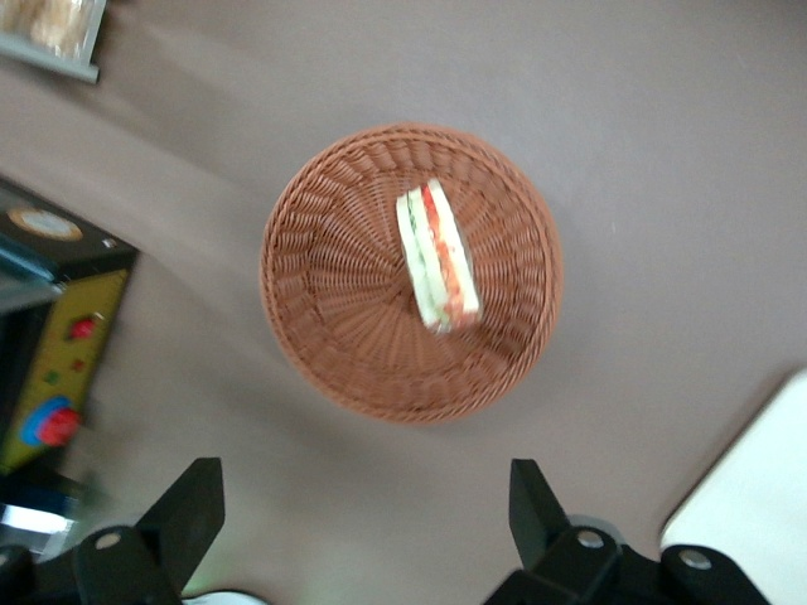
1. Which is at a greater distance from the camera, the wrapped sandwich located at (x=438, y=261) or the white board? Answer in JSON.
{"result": "white board"}
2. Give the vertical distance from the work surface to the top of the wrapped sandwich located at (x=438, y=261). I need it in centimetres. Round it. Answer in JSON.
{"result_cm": 13}
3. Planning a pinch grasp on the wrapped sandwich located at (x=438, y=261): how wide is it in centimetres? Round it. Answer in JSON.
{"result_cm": 5}
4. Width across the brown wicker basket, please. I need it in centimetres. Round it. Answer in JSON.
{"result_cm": 29}
